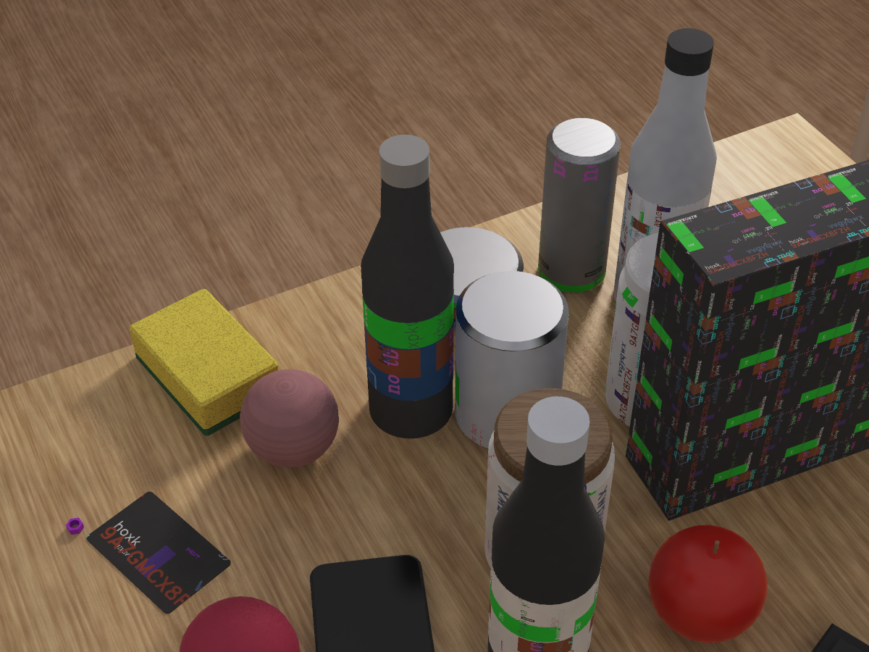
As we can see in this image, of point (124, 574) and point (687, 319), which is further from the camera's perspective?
point (124, 574)

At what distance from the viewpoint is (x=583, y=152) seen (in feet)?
3.179

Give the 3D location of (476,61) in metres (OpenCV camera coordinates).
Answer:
(0.086, -0.538, 2.791)

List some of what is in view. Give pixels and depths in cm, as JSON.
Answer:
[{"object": "sponge", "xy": [201, 358], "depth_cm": 96.7}, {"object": "card", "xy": [158, 552], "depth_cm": 89.2}]

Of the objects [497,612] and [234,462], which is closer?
[497,612]

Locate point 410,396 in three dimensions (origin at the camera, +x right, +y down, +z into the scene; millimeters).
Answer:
(-16, 48, 928)

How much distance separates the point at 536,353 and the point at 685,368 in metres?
0.104

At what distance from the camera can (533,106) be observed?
8.803 feet

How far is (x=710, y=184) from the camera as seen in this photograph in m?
0.960

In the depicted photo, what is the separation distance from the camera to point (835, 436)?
0.920m

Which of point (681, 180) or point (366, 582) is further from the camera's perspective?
point (681, 180)

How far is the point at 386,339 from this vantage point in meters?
0.893

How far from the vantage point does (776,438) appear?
891 millimetres

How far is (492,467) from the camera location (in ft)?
2.652

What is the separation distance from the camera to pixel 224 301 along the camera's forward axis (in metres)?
2.304

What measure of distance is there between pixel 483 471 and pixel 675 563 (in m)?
0.171

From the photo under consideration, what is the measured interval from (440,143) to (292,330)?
5.286 feet

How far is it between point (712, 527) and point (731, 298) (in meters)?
0.152
